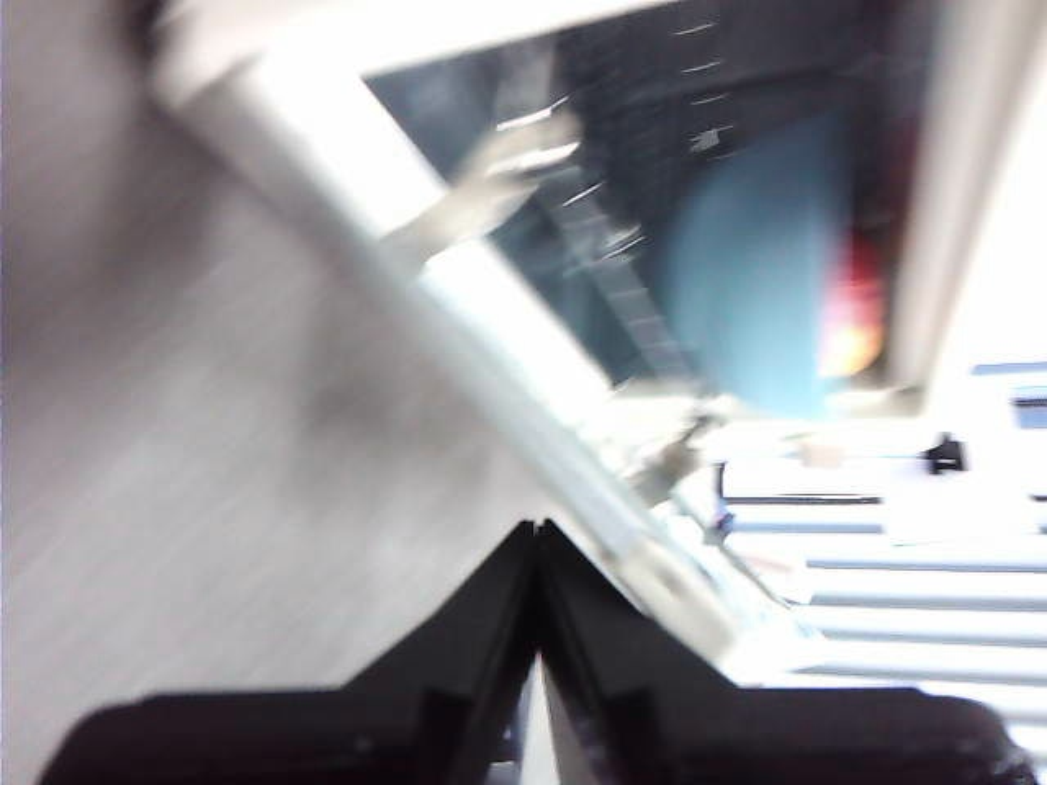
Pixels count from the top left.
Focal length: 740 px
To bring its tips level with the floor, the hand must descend 10.7 centimeters.
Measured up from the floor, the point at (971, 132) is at 18.4 centimeters.
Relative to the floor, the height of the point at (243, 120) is 3.4 centimeters.
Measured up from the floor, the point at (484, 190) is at 8.4 centimeters.
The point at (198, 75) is 2.9 centimeters above the floor.
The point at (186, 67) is 2.7 centimeters above the floor.
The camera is 15.9 centimeters above the floor.
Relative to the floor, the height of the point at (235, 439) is 0.0 centimeters.
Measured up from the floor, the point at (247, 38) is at 4.5 centimeters.
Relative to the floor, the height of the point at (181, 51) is 2.9 centimeters.
